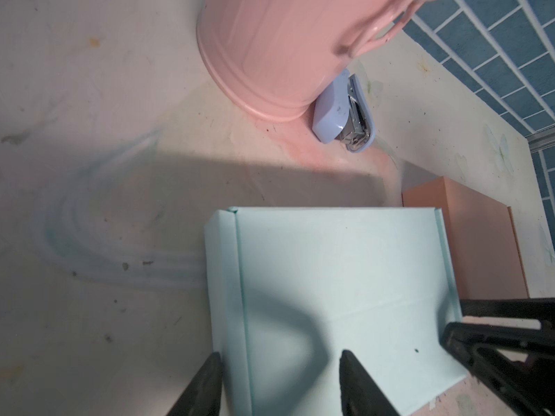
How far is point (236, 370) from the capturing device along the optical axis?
80mm

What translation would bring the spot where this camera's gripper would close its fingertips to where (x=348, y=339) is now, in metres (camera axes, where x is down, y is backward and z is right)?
(-0.001, -0.014, 0.033)

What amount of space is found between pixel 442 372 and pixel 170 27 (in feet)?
0.829

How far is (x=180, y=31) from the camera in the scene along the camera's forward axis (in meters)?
0.156

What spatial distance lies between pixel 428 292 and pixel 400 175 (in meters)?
0.139

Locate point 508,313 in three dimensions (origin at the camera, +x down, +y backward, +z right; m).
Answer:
(0.065, -0.148, 0.153)

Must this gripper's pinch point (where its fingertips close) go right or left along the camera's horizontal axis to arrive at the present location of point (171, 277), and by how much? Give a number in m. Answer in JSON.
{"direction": "left", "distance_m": 0.054}

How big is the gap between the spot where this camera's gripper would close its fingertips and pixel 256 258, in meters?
0.040

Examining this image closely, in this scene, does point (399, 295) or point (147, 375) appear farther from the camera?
point (399, 295)

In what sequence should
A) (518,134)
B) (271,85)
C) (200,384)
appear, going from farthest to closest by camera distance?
1. (518,134)
2. (271,85)
3. (200,384)

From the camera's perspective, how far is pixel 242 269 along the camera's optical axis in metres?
0.089

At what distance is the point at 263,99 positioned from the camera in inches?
6.10

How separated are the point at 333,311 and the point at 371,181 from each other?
0.482 ft

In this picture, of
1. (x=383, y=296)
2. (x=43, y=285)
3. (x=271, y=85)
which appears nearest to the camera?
(x=43, y=285)

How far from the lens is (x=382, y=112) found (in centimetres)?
25.6

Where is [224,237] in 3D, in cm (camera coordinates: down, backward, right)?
(1.1, -8.9, -2.1)

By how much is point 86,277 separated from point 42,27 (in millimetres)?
113

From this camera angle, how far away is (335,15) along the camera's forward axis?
108 millimetres

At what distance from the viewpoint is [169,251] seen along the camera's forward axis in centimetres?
12.0

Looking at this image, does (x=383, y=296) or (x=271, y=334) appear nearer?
(x=271, y=334)

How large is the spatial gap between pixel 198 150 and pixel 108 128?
0.043m

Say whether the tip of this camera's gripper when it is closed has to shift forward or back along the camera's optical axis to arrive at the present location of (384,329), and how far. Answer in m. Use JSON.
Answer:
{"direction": "forward", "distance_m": 0.026}

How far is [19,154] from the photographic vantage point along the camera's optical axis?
0.334 feet

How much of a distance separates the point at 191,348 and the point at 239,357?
4.7 cm

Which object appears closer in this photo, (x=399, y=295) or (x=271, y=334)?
(x=271, y=334)

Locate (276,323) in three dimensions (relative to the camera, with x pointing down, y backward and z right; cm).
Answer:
(4.3, -9.0, -0.1)

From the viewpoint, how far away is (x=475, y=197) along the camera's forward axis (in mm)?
229
